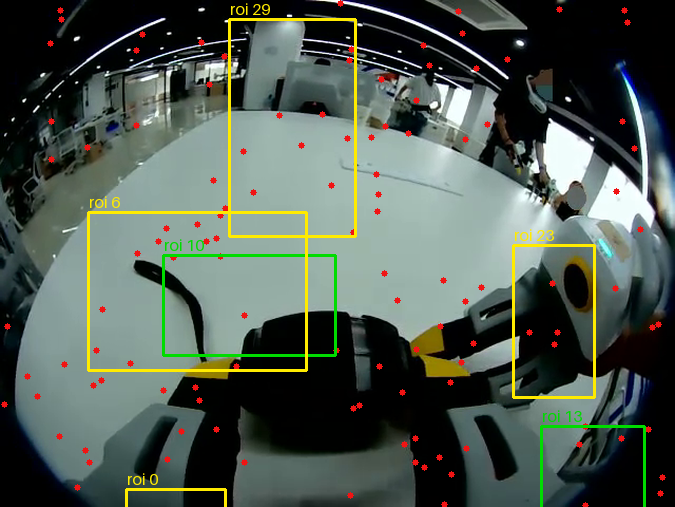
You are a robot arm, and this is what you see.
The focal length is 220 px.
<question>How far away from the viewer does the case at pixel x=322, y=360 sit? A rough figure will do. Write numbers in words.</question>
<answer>Three inches</answer>
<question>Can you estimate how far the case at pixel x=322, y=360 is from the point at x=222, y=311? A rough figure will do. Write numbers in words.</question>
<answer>Five inches</answer>
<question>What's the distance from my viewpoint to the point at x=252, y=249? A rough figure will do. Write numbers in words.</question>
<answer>Nine inches</answer>
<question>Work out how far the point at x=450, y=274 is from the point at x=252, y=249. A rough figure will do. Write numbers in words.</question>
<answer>Nine inches</answer>
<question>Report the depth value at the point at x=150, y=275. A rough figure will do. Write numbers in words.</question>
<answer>Six inches</answer>
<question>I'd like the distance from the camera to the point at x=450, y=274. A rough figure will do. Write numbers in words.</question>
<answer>Ten inches</answer>
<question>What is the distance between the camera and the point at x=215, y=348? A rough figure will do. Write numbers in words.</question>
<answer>Six inches</answer>
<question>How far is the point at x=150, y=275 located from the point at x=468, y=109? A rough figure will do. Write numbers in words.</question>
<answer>Two hundred fifty-four inches</answer>
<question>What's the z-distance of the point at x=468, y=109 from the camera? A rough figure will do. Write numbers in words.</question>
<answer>One hundred fifty-five inches</answer>
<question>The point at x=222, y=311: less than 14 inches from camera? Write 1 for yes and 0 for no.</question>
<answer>1</answer>
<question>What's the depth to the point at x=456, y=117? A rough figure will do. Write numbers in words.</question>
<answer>One hundred seventy-two inches</answer>
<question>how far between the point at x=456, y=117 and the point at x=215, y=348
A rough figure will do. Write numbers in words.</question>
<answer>Two hundred fifty-nine inches</answer>
